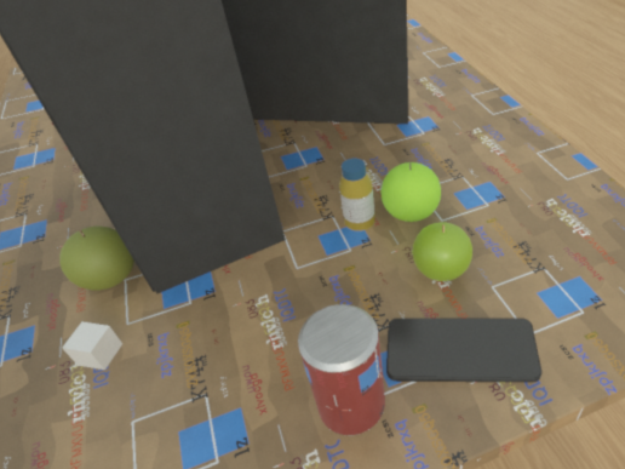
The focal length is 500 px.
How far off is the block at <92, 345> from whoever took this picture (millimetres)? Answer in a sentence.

The distance from the camera to the block at <92, 345> comes out to 556 millimeters.

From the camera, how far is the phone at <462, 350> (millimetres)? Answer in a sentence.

The phone at <462, 350> appears at a camera distance of 501 millimeters.

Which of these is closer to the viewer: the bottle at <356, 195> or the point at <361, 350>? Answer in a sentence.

Comparing the bottle at <356, 195> with the point at <361, 350>, the nearer to the camera is the point at <361, 350>.

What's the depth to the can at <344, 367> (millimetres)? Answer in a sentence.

The camera is separated from the can at <344, 367> by 386 millimeters.

